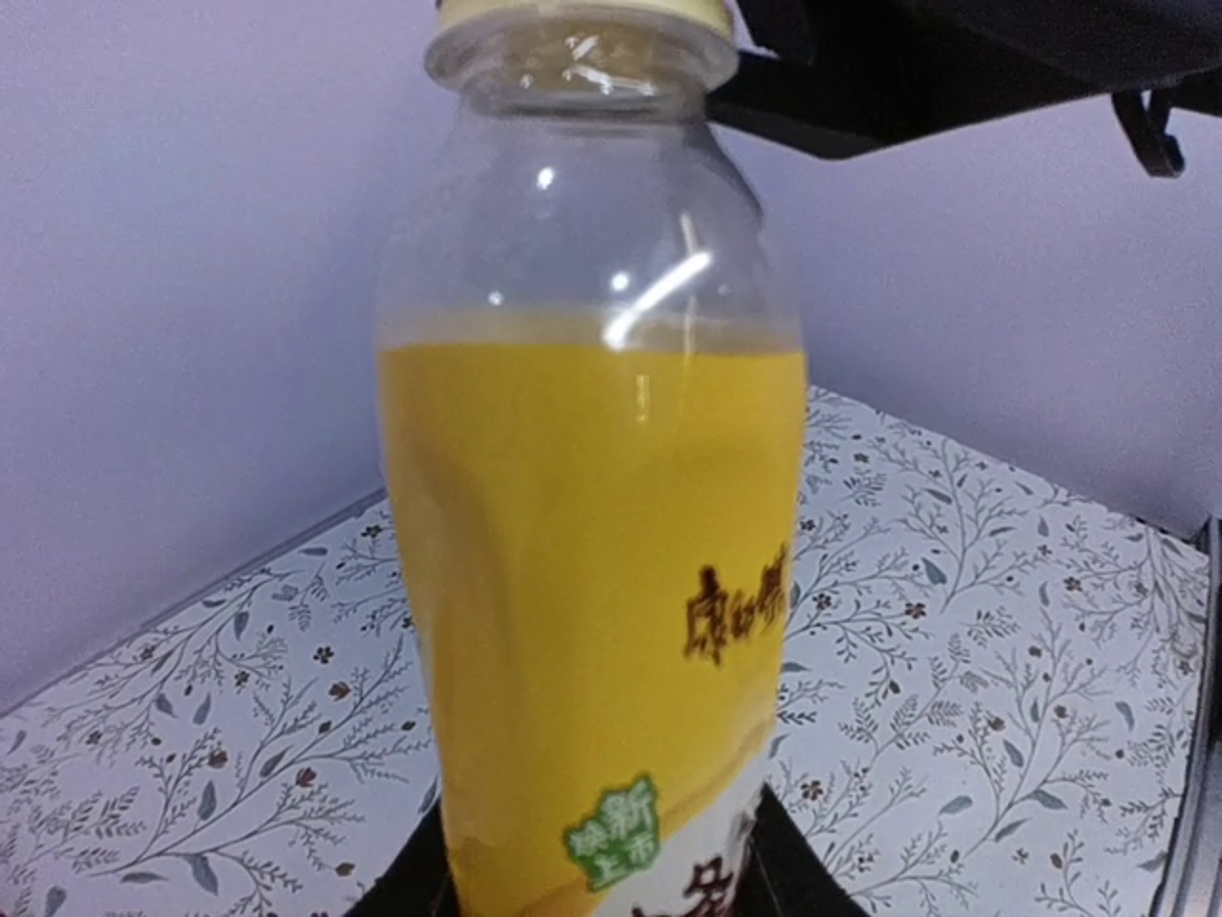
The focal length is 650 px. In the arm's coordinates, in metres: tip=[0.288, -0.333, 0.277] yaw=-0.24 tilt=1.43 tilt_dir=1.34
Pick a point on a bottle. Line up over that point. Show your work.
Bottle: pixel (592, 363)
Going straight down, the gripper lands at: (606, 780)
Gap right in the image ≈ 0.001 m
Gap up in the image ≈ -0.009 m (as if seen from straight overhead; perspective puts the point's pixel above the landing spot)
Image right, in the arm's axes = (cos(yaw), sin(yaw)) = (cos(-0.24), sin(-0.24)) = (0.971, -0.238)
Image up, in the arm's axes = (-sin(yaw), cos(yaw)) = (0.238, 0.971)
Move = gap right × image right + gap up × image up = 0.001 × (0.971, -0.238) + (-0.009) × (0.238, 0.971) = (-0.001, -0.009) m
Goal = tip + move = (0.288, -0.333) + (-0.001, -0.009) = (0.287, -0.342) m
Distance to move = √((-0.001)² + (-0.009)²) = 0.009 m
Lined up before moving (within 0.02 m)? 0.009 < 0.02, so yes
